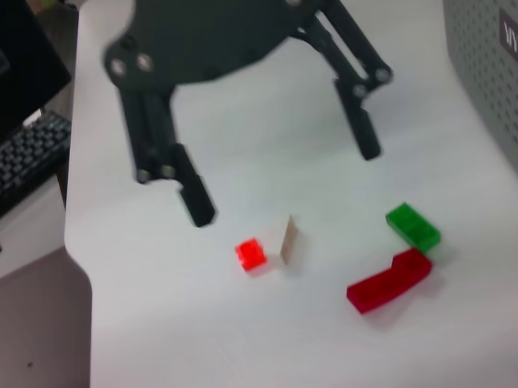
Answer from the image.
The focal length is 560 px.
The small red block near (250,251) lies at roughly 14.0 inches from the camera.
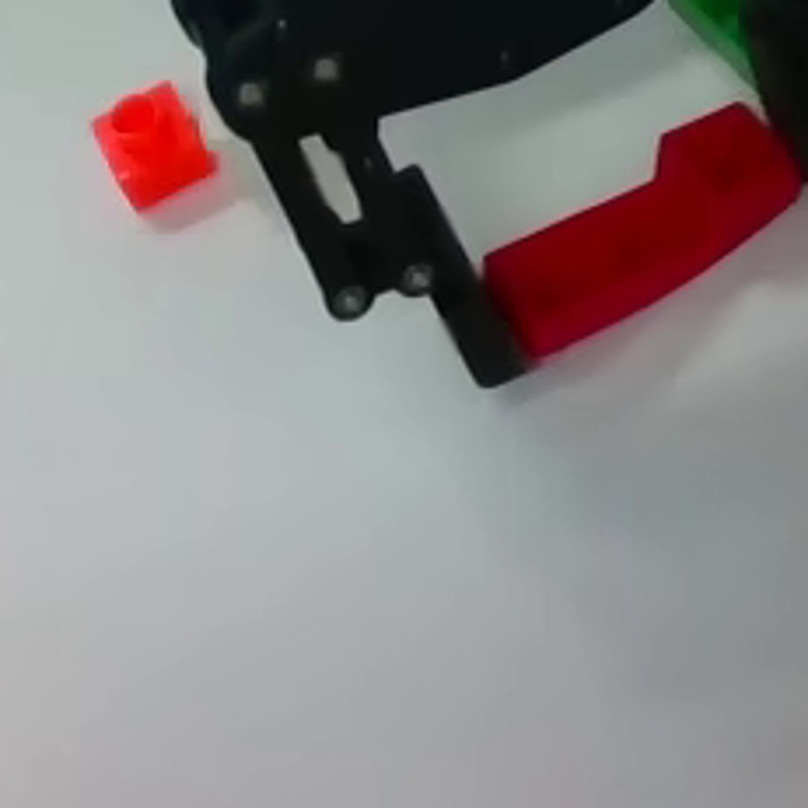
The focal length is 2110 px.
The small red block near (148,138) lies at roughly 13.6 inches from the camera.
